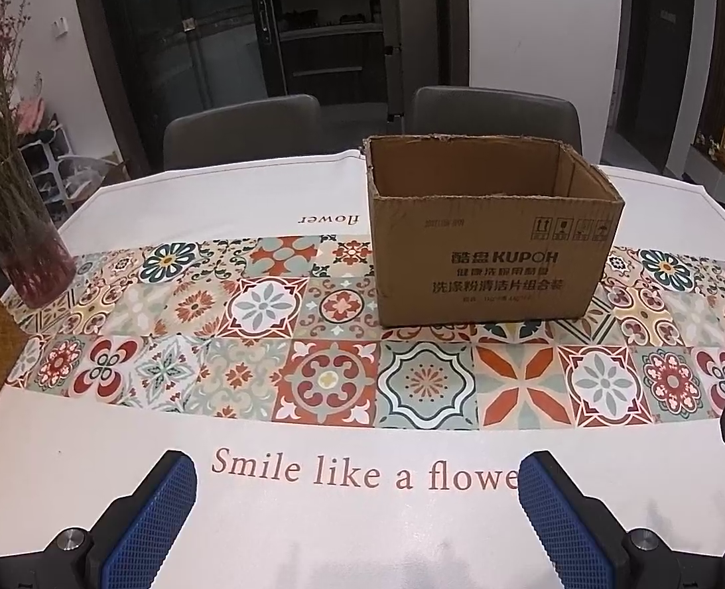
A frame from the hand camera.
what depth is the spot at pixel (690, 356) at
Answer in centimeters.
35.9cm.
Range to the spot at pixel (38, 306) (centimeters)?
52.3cm.
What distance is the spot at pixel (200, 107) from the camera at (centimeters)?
163.3cm.
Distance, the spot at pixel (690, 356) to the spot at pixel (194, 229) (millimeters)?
729mm.
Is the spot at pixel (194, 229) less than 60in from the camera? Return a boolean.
True
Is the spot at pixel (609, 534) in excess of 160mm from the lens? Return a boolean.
False
